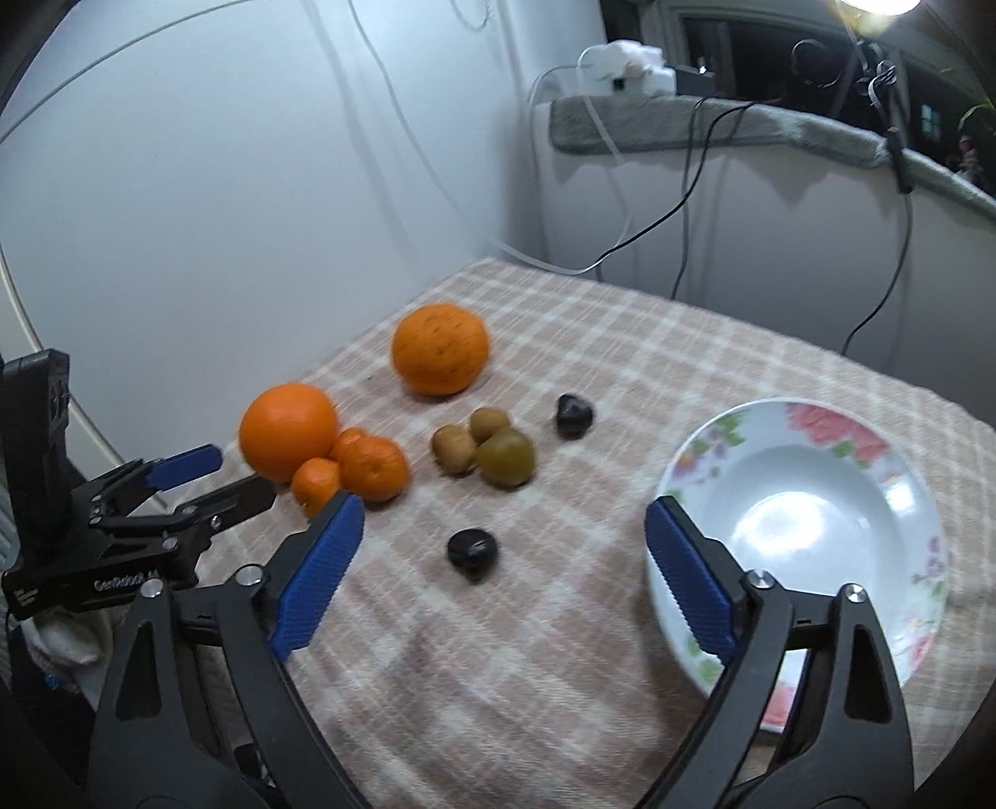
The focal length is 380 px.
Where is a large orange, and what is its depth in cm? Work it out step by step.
Pixel: (441, 346)
Edge pixels: (391, 349), (489, 349)
Size in the image = 489 - 391 = 98 px
Physical size ≈ 7.0 cm
Distance = focal length × physical size / size in the image = 380 × 7.0 / 98 = 27.1 cm
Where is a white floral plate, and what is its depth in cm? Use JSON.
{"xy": [807, 495], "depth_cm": 15.5}
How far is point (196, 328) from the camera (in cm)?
25.0
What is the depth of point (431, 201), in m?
0.397
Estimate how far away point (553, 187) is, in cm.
49.9
